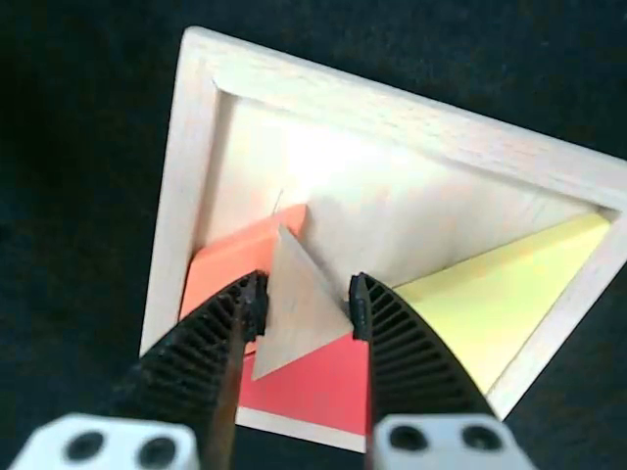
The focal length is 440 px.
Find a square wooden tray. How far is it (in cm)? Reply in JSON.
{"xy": [414, 185], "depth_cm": 11.6}
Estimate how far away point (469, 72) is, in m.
0.105
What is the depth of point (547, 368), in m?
0.147
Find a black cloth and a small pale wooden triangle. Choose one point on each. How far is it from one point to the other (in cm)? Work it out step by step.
Black cloth: pixel (88, 69), depth: about 11.2 cm
Small pale wooden triangle: pixel (306, 320), depth: about 11.7 cm
Offset in the image plane: about 8.4 cm
Depth offset = 11.7 - 11.2 = 0.5 cm
Straight-line distance = sqrt(offset in the image plane^2 + depth offset^2) = sqrt(8.4^2 + 0.5^2) = 8.4 cm
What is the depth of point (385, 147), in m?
0.111
